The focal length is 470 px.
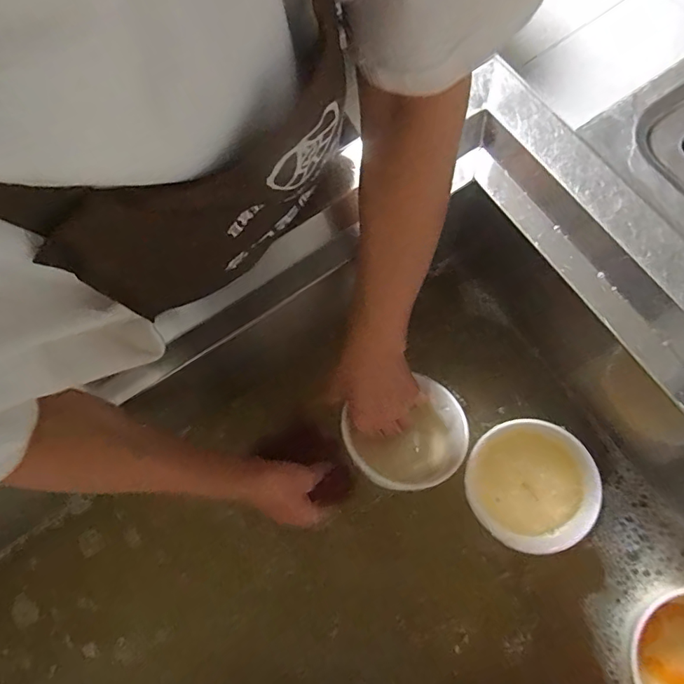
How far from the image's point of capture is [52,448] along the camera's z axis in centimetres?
30.2

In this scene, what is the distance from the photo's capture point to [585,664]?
419mm

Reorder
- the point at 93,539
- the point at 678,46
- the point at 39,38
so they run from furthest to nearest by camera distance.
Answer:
the point at 678,46, the point at 93,539, the point at 39,38

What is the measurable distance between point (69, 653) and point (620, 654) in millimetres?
526

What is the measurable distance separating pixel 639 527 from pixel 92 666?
1.807ft

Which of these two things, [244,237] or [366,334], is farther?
[366,334]

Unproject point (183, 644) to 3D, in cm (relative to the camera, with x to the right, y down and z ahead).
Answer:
(-15.9, 30.3, 47.0)

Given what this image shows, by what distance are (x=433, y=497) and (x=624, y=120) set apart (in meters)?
0.417

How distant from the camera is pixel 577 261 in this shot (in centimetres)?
38.3

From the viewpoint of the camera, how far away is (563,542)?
45.5 centimetres

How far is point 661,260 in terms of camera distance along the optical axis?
356 mm

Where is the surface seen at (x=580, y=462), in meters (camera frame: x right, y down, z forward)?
(0.239, 0.121, 0.469)

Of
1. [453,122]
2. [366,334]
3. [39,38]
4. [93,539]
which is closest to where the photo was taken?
[39,38]

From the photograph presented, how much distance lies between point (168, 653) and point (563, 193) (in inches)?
22.33

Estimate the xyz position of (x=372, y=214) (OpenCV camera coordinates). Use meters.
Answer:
(0.022, -0.091, 0.335)

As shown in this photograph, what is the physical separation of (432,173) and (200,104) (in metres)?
0.175

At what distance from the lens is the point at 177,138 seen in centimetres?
17.1

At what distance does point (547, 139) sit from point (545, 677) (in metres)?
0.477

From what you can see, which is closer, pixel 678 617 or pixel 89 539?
pixel 678 617

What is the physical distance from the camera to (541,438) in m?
0.504

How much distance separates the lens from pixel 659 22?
4.764 feet

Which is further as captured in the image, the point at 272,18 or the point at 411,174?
the point at 411,174

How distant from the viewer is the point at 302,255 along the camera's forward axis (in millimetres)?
487
